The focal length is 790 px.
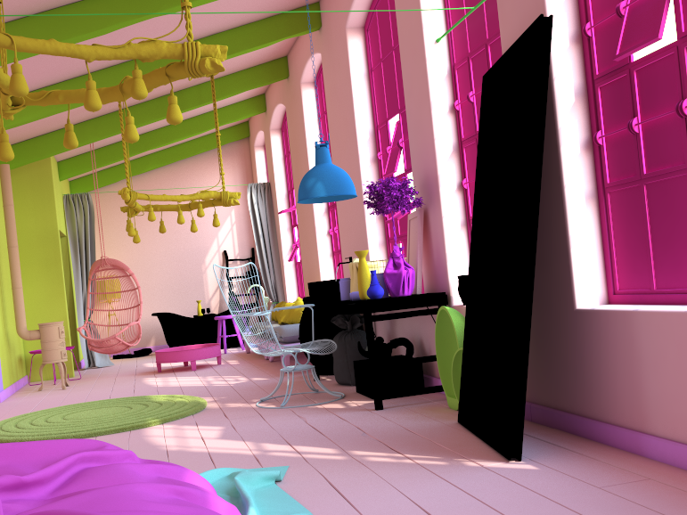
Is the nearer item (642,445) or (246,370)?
(642,445)

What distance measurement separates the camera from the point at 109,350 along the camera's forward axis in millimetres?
10464

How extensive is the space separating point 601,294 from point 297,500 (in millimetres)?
2019

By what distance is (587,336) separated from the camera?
4.24m

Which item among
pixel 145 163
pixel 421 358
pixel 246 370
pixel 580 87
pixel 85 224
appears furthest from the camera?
pixel 145 163

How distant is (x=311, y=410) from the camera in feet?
20.0

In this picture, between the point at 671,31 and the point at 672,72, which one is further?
the point at 671,31

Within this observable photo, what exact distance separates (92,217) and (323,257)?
4.36 meters

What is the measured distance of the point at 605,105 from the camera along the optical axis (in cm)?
429

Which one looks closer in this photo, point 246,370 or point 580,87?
point 580,87

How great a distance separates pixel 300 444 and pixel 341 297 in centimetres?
235

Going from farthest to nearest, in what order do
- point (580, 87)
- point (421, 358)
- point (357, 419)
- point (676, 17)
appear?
point (421, 358), point (357, 419), point (580, 87), point (676, 17)

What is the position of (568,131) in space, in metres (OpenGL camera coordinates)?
(1.22, 0.68, -4.38)

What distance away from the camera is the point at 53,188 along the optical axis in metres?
11.0

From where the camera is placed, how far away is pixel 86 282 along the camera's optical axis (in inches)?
490

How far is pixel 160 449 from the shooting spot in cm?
511

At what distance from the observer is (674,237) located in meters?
3.84

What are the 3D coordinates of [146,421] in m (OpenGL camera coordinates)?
(-1.54, -1.28, -6.06)

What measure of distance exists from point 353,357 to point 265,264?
19.6ft

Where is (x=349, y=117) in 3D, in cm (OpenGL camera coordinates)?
(6, 145, -825)

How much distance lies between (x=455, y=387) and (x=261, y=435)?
1.35 meters

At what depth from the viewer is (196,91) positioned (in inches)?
418

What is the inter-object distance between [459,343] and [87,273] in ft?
27.8
